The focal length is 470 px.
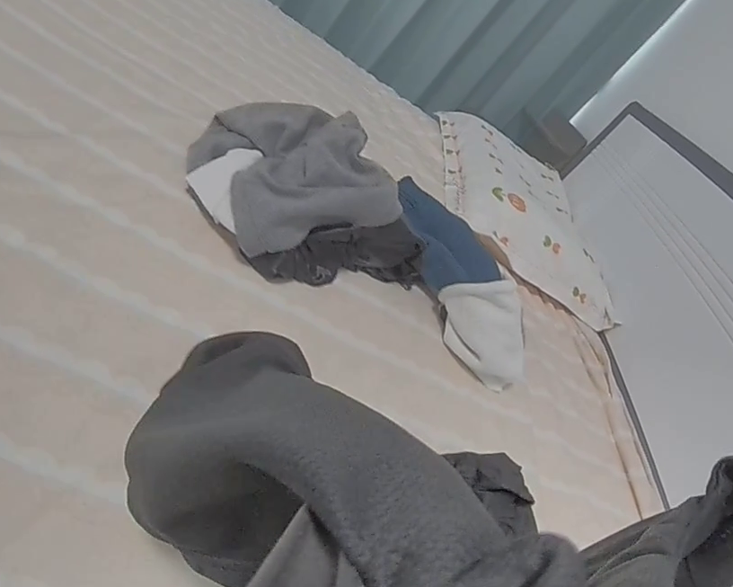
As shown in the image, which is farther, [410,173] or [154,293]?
[410,173]

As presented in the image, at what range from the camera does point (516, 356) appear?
601 mm

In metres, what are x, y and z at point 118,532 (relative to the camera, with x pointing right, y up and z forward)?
(-0.151, -0.151, 0.256)

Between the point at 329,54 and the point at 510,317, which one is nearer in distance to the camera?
the point at 510,317

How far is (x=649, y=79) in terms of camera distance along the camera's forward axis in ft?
4.094

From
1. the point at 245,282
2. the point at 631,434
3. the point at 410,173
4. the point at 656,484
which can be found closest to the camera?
the point at 245,282

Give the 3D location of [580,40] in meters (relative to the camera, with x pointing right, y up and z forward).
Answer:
(0.772, 0.888, 1.418)

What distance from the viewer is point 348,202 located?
1.595 feet

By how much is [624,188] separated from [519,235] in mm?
462

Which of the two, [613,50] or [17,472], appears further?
[613,50]

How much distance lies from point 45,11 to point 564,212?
3.859ft

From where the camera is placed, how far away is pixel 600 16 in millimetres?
1349

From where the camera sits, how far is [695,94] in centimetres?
102.3

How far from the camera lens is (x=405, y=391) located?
0.508 m

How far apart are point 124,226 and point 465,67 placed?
1.483 metres

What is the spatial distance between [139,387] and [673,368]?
2.711 ft

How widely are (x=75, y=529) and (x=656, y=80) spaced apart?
1.664 metres

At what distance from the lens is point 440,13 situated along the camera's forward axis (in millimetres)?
1397

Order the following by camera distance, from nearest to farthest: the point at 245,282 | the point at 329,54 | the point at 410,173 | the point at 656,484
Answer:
the point at 245,282, the point at 656,484, the point at 410,173, the point at 329,54

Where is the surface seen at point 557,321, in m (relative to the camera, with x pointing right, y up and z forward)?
(0.379, -0.062, 0.895)

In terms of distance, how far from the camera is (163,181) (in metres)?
0.468

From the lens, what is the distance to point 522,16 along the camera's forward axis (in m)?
1.394

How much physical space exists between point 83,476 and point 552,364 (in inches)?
27.74
